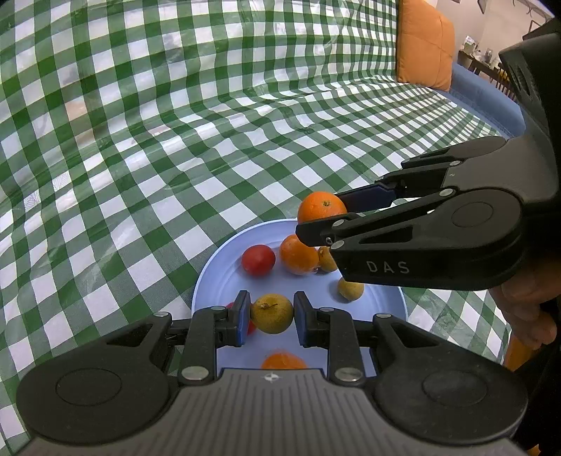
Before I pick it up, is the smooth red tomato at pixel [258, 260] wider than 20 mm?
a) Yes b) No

a

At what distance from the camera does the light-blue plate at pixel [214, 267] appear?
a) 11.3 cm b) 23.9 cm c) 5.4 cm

b

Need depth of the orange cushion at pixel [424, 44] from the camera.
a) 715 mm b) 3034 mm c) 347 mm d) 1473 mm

a

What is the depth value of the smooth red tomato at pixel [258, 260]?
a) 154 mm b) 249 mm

b

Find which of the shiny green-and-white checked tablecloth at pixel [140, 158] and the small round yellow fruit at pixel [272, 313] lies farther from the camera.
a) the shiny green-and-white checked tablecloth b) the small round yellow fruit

a

